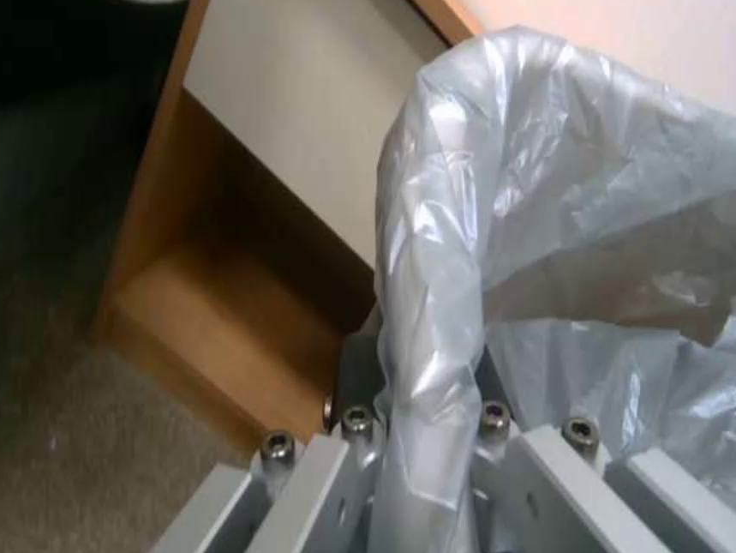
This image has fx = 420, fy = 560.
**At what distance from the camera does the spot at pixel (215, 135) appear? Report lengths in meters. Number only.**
0.487

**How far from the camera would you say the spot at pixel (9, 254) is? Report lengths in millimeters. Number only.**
470

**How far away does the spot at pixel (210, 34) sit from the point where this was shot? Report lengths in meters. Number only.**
0.329

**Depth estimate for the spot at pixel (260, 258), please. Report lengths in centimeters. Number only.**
63.8

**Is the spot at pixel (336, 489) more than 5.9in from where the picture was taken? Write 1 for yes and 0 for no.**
0

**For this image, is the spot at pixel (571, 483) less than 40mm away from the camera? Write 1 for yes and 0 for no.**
0

